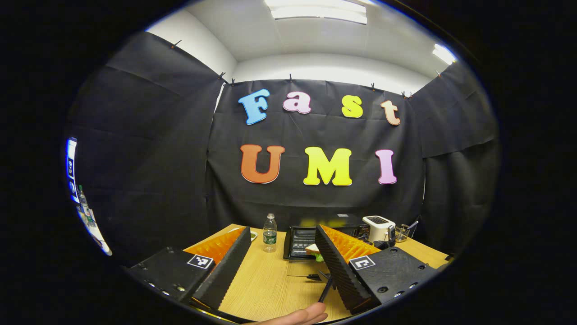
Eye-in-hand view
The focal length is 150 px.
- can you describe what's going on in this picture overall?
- a fisheye view shows a two-jawed gripper with orange inner surfaces reaching over a light wooden table that has a bottle, a dark tray-like object and a white device on it. black cloth hangs around the workspace, with big colourful letters spelling "fast umi" on it. part of a person's hand shows at the bottom edge.
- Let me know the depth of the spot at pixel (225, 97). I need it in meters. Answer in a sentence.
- The depth is 0.973 meters.
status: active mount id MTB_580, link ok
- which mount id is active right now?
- the active mount id is MTB_580.
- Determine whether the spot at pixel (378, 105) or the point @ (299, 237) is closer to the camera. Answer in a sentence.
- The point @ (299, 237) is closer.
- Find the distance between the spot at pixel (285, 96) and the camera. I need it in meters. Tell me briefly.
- 0.988 meters or so.
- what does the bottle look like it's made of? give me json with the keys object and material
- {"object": "bottle", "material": "clear plastic"}
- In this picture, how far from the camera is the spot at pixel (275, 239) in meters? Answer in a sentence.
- Its depth is about 0.526 meters.
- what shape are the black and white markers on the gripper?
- roughly square
